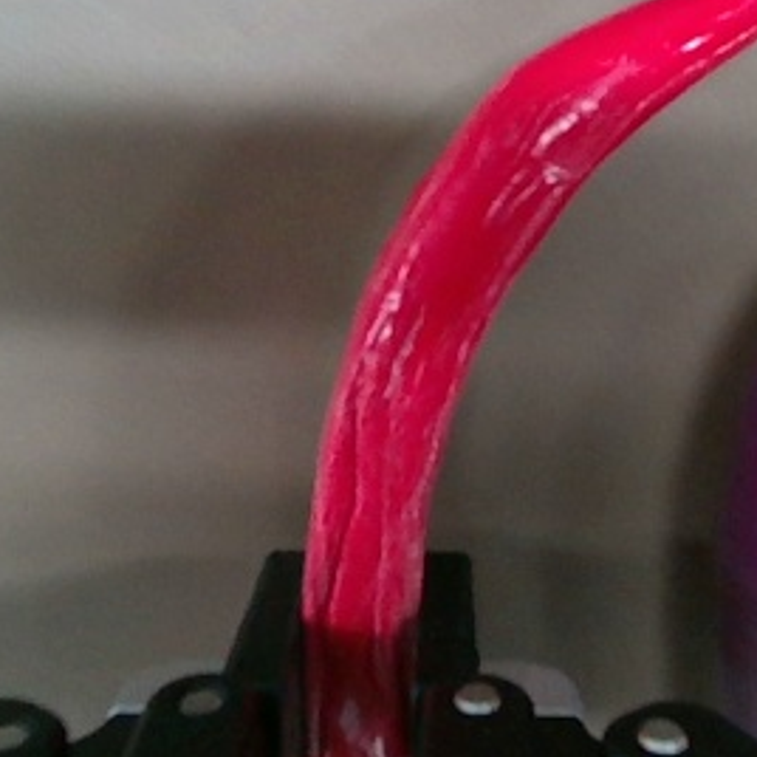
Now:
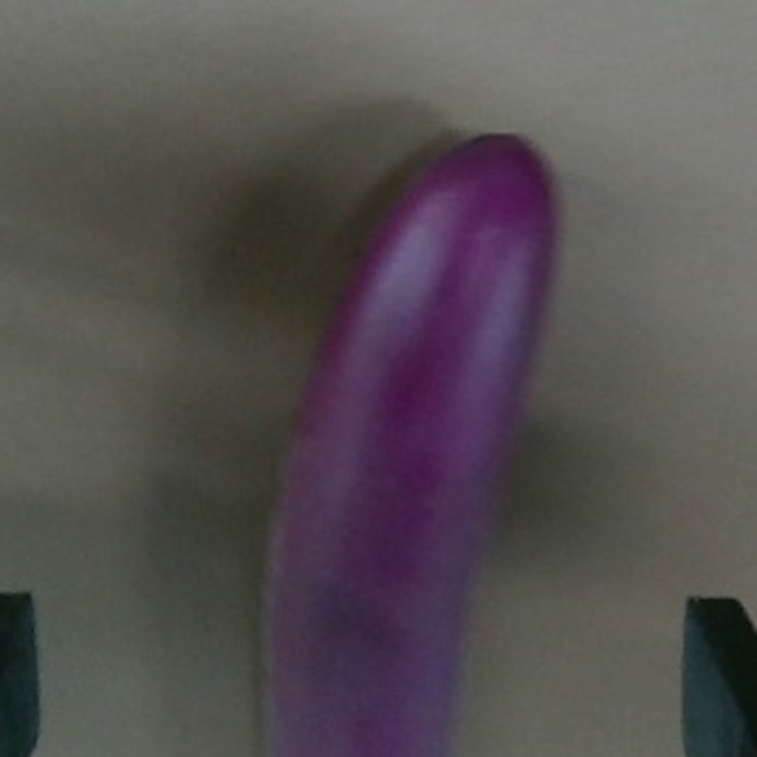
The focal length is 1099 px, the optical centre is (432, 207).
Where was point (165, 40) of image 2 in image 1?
hidden
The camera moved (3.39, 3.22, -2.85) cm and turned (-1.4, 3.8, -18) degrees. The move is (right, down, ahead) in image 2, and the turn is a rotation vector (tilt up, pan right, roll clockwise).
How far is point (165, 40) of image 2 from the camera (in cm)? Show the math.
Match in image 1: hidden, so can't triangulate
Estimated depth: about 18.9 cm
